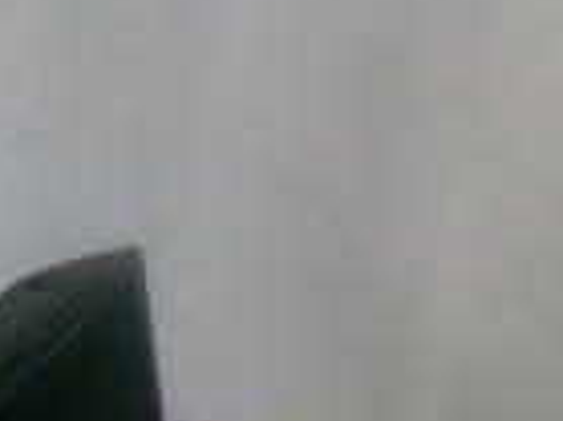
**Looking at this photo, what's the depth of the spot at (x=50, y=58) in cm?**
24.4 centimetres

**10 centimetres — is the spot at (x=536, y=281) closer than that to the camera? Answer yes or no.**
No

**How far is the spot at (x=386, y=402) from where the picture was taken in cm?**
25.7 centimetres

**What's the z-distance of the spot at (x=467, y=111) from the camera in cm?**
23.5 centimetres

**What depth does the camera see the spot at (x=2, y=22) at in cm?**
24.3 centimetres

**Between the spot at (x=536, y=281) and the spot at (x=467, y=111), how far is it in cm?**
5.3 centimetres

**How far is the spot at (x=390, y=200) from me, looking through this camera in cm?**
24.3 centimetres

**Along the viewing direction, how far away is the spot at (x=285, y=54) in cm?**
23.7 centimetres

